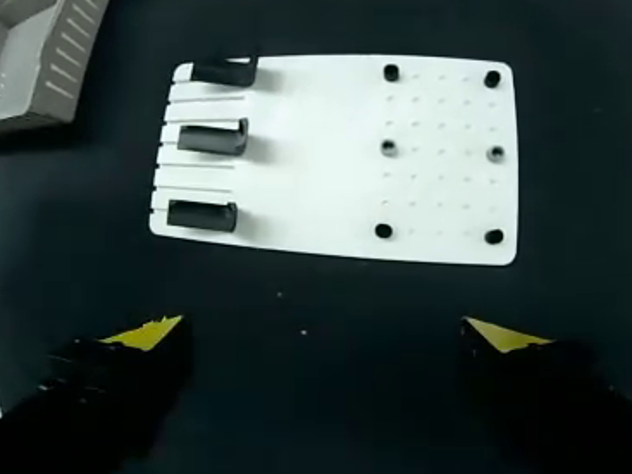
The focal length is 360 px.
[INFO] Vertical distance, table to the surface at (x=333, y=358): 0 mm
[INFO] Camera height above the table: 270 mm
